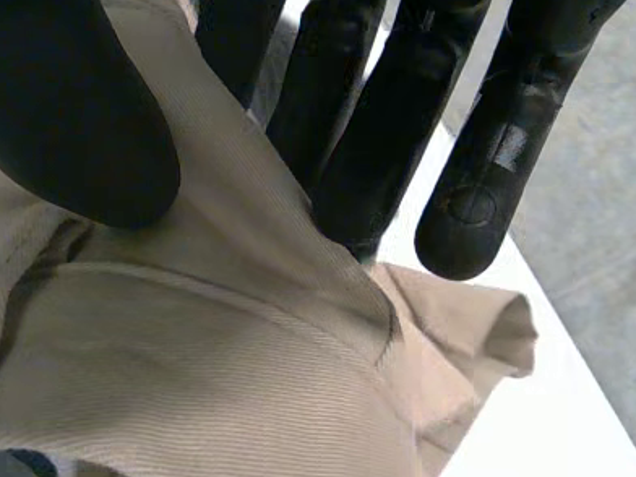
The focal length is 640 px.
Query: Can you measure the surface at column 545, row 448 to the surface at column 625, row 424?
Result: about 0.19 metres
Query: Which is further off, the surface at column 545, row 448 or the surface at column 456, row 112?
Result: the surface at column 456, row 112
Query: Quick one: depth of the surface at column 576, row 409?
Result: about 0.67 metres
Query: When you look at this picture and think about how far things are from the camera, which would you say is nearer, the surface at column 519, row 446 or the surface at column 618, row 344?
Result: the surface at column 519, row 446
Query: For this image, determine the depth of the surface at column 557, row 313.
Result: about 0.78 metres
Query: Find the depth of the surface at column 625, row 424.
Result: about 0.72 metres
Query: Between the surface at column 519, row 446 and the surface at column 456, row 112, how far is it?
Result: about 0.49 metres
